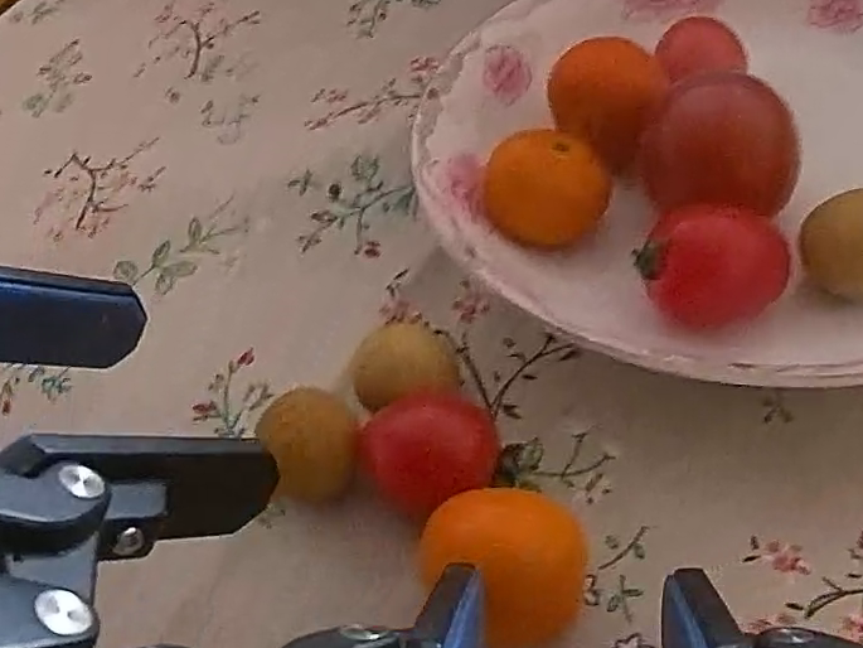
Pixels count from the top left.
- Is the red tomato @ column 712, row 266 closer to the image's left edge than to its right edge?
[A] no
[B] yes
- [A]
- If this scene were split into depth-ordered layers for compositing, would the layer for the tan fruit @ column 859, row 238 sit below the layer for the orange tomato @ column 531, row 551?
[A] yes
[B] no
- [A]
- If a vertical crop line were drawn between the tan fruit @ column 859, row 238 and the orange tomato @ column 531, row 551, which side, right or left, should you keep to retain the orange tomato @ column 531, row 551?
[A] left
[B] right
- [A]
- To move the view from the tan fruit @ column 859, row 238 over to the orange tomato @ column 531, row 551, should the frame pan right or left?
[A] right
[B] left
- [B]
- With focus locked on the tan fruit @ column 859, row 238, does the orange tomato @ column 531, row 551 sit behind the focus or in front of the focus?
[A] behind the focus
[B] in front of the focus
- [B]
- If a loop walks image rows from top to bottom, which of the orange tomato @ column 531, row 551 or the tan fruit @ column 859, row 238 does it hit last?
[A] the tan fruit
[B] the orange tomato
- [B]
